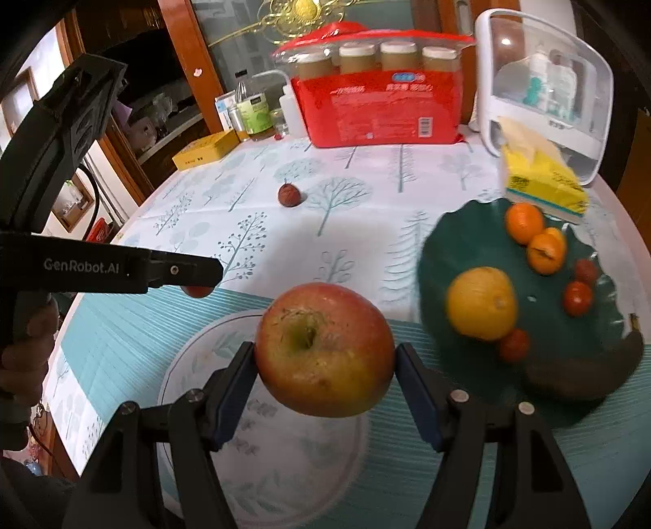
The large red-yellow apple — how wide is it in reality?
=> The estimated width of the large red-yellow apple is 59 millimeters.
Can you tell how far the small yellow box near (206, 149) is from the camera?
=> The z-distance from the camera to the small yellow box near (206, 149) is 509 millimeters.
